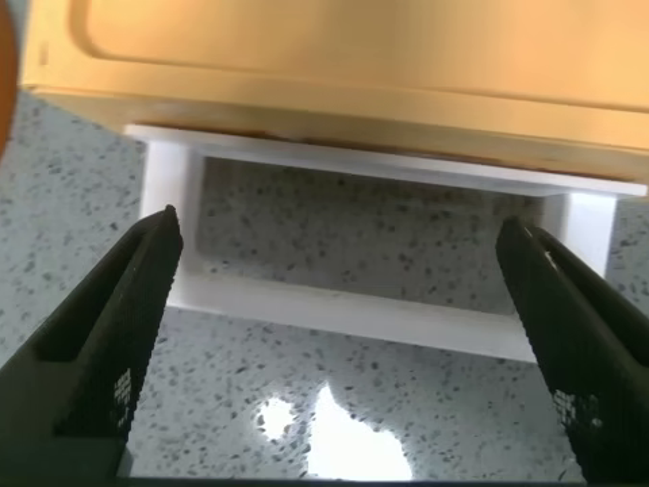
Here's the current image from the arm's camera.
Query: Work out which of the handle at (341, 314) and the surface at (279, 434) is closer to the camera.
Result: Of the handle at (341, 314) and the surface at (279, 434), nearest the camera position is the handle at (341, 314).
Query: Work out which of the surface at (93, 60) and the surface at (352, 321) is closer to the camera.
Result: Of the surface at (93, 60) and the surface at (352, 321), nearest the camera position is the surface at (93, 60).
Query: Work out which of the surface at (580, 287) and the surface at (14, 38) is closer to the camera.
Result: Of the surface at (580, 287) and the surface at (14, 38), nearest the camera position is the surface at (580, 287).
